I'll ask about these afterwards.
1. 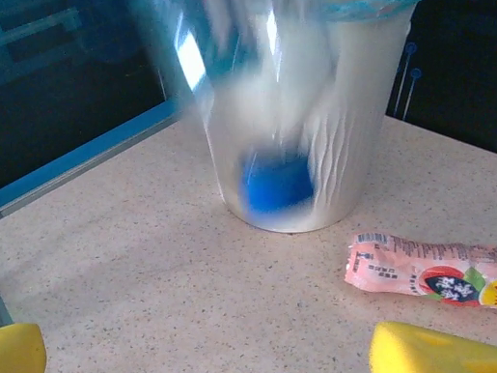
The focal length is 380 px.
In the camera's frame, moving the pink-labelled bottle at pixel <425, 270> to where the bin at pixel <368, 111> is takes 5.9 centimetres left, 17.1 centimetres up and 0.7 centimetres forward.
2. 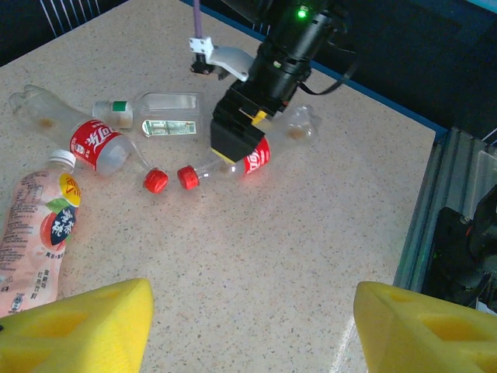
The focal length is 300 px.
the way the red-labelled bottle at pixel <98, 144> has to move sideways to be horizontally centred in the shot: right.
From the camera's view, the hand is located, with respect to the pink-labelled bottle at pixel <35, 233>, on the right.
